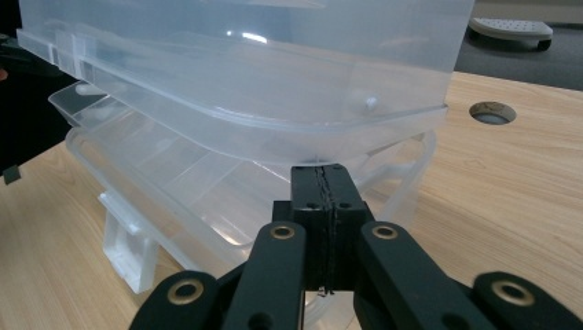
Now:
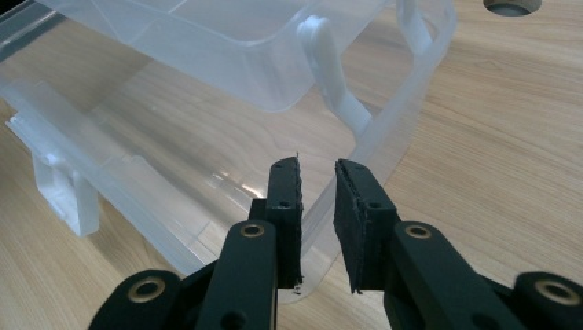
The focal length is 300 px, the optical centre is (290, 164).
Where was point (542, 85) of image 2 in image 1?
[520, 183]
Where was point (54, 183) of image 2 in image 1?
[115, 246]
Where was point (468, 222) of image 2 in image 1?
hidden
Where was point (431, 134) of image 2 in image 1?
[428, 219]
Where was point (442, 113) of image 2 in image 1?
[437, 202]
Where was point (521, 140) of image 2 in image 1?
[505, 229]
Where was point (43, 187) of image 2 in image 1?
[108, 248]
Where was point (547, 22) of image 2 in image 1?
[522, 131]
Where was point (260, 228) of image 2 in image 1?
on the gripper
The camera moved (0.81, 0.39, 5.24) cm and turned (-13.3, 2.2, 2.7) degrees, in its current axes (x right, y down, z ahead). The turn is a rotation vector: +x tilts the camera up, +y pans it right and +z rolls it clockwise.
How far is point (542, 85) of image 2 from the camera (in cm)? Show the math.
In image 1: (520, 183)
Lens distortion: small
With the camera's turn undone = (520, 183) rotated by (13.3, -2.2, -2.7) degrees = (505, 103)
Parallax in x = 505 - 542 = -37 px
Pixels from centre = 505 - 290 = 215 px
Depth = (focal length * move right - pixels from centre * move ahead) / parallax = (300 * 0.81 - 215 * 5.24) / (-37) = (243 - 1126.6) / (-37) = -883.6 / (-37) = 23.9 cm
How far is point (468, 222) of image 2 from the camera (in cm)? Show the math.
In image 1: hidden, so can't triangulate
Estimated depth: about 19.4 cm
